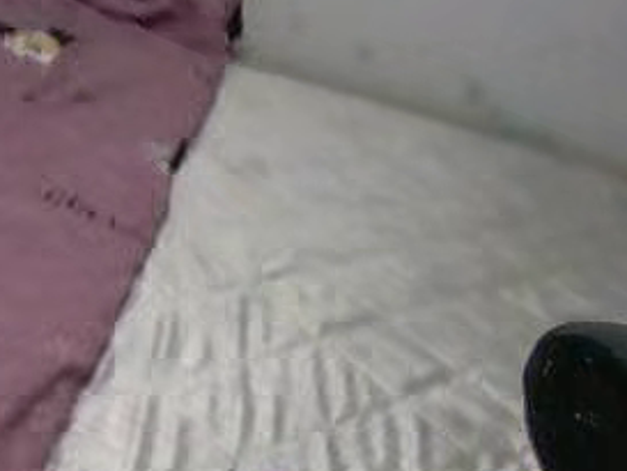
Comparing the point at (95, 40) and the point at (336, 274), the smaller distance from the camera belongs to the point at (336, 274).
Looking through the camera, the point at (207, 79) is about 1260 mm away.
Relative to the camera, the point at (324, 173) sits at a depth of 1175 mm.
Looking through the camera, the point at (28, 120) is about 976 mm away.
The camera depth at the point at (262, 373) is 768 mm.
The estimated depth of the point at (327, 178) from the camera is 1163 mm.
The 3D distance between the point at (324, 173) and the point at (262, 373) comes to 452 mm.
